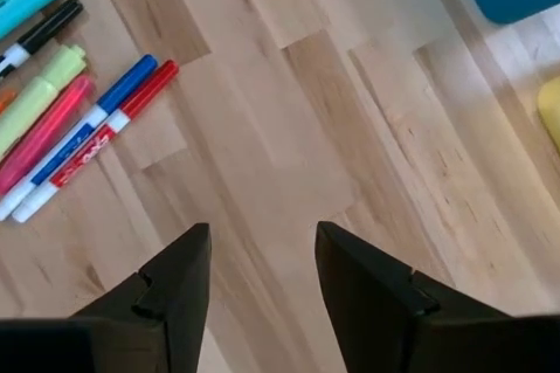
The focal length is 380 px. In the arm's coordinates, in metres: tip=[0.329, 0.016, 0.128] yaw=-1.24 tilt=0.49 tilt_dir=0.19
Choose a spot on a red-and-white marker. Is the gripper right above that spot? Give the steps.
Red-and-white marker: at (139, 99)
Going straight down, the gripper lands at: (228, 227)
Gap right in the picture ≈ -0.059 m
Gap up in the picture ≈ 0.081 m
Picture right, in the arm's axes = (cos(yaw), sin(yaw)) = (cos(-1.24), sin(-1.24)) = (0.325, -0.946)
Picture up, in the arm's axes = (-sin(yaw), cos(yaw)) = (0.946, 0.325)
Move = gap right * picture right + gap up * picture up = -0.059 * (0.325, -0.946) + 0.081 * (0.946, 0.325) = (0.057, 0.082) m
Target = tip + move = (0.329, 0.016) + (0.057, 0.082) = (0.386, 0.098) m
Length of the move = sqrt(0.057^2 + 0.082^2) = 0.100 m
Lined up (within 0.02 m)? 0.100 >= 0.02, so no
